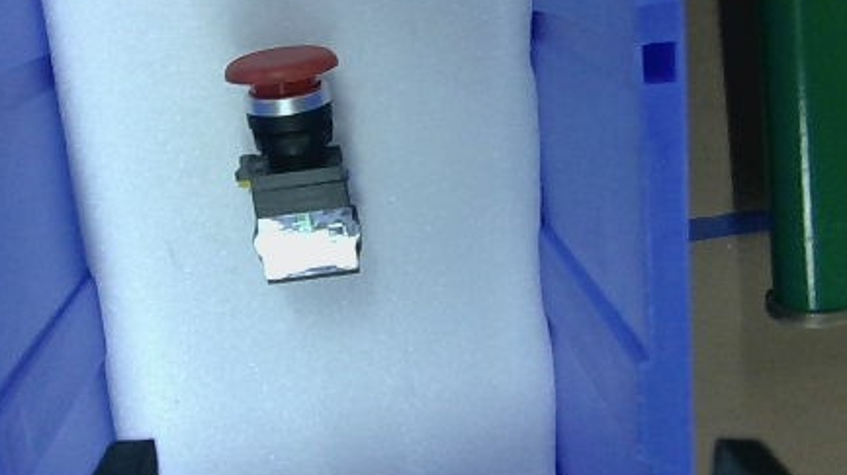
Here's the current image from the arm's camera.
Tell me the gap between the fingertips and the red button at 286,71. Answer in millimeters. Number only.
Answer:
162
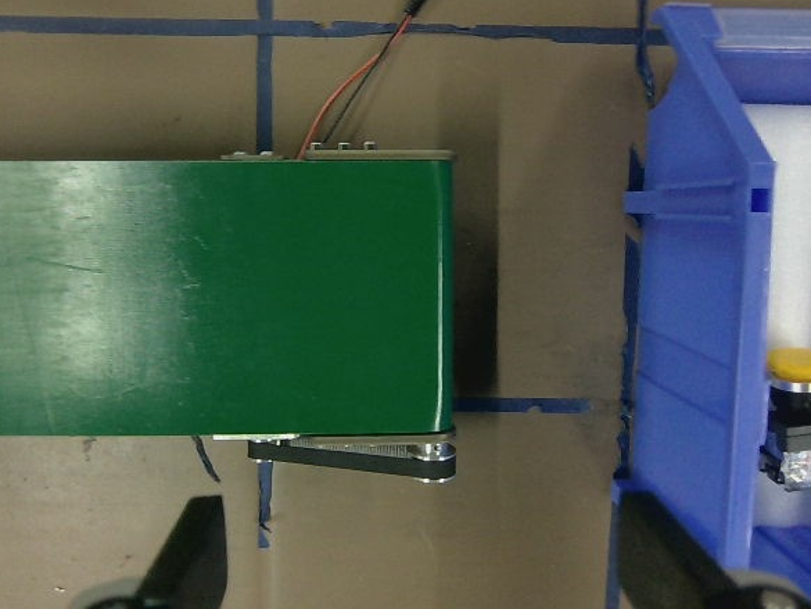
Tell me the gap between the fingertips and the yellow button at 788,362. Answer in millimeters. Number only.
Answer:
324
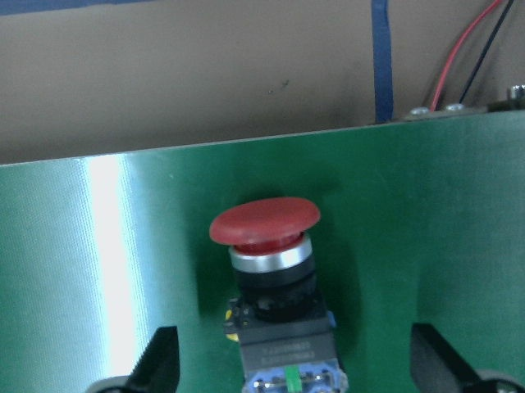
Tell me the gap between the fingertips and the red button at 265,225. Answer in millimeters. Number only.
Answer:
57
